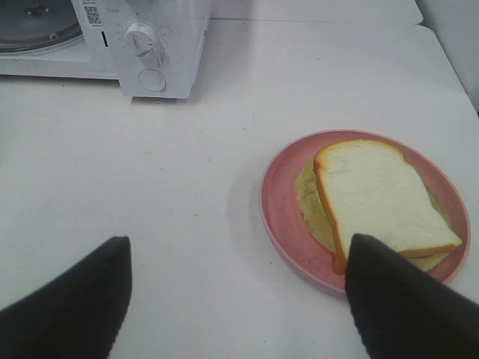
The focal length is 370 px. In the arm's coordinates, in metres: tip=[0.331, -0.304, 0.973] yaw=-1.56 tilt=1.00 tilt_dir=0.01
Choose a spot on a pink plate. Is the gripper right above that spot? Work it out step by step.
Pink plate: pixel (281, 217)
Going straight down, the gripper lands: below the picture
Offset right in the picture ~ 0.052 m
Offset up in the picture ~ 0.148 m
Picture right, in the arm's axes = (cos(yaw), sin(yaw)) = (cos(-1.56), sin(-1.56)) = (0.011, -1.000)
Picture up, in the arm's axes = (-sin(yaw), cos(yaw)) = (1.000, 0.011)
Move = offset right * picture right + offset up * picture up = 0.052 * (0.011, -1.000) + 0.148 * (1.000, 0.011) = (0.149, -0.050) m
Goal = tip + move = (0.331, -0.304) + (0.149, -0.050) = (0.480, -0.354) m
Length of the move = sqrt(0.149**2 + (-0.050)**2) = 0.157 m
Lined up (within 0.02 m)? 0.157 >= 0.02, so no
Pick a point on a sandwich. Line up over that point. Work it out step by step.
Sandwich: pixel (378, 202)
Going straight down, the gripper lands: below the picture
Offset right in the picture ~ 0.141 m
Offset up in the picture ~ 0.140 m
Picture right, in the arm's axes = (cos(yaw), sin(yaw)) = (cos(-1.56), sin(-1.56)) = (0.011, -1.000)
Picture up, in the arm's axes = (-sin(yaw), cos(yaw)) = (1.000, 0.011)
Move = offset right * picture right + offset up * picture up = 0.141 * (0.011, -1.000) + 0.140 * (1.000, 0.011) = (0.142, -0.139) m
Goal = tip + move = (0.331, -0.304) + (0.142, -0.139) = (0.473, -0.443) m
Length of the move = sqrt(0.142**2 + (-0.139)**2) = 0.199 m
Lined up before the move (within 0.02 m)? 0.199 >= 0.02, so no
